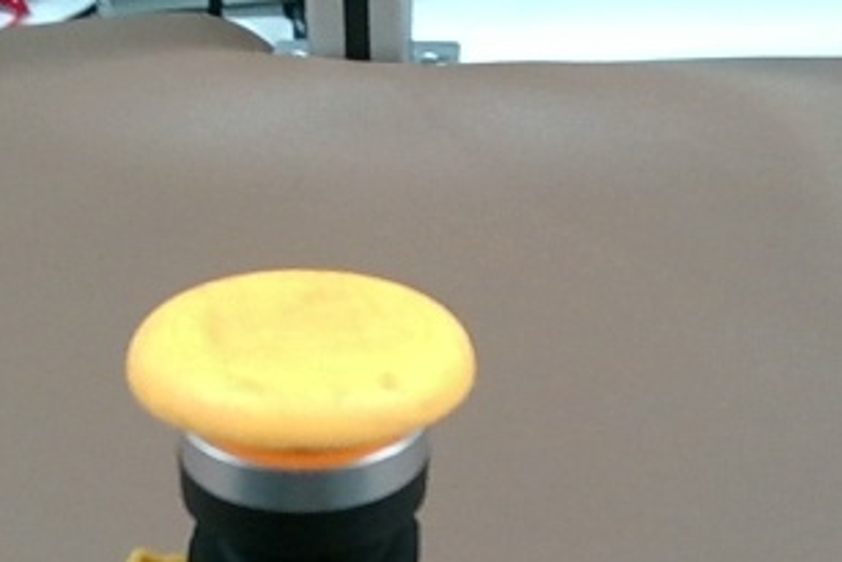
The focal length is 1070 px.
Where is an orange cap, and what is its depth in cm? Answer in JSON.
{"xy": [297, 365], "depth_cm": 11.8}
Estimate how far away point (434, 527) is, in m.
0.257
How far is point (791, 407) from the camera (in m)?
0.286
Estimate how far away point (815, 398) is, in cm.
28.8
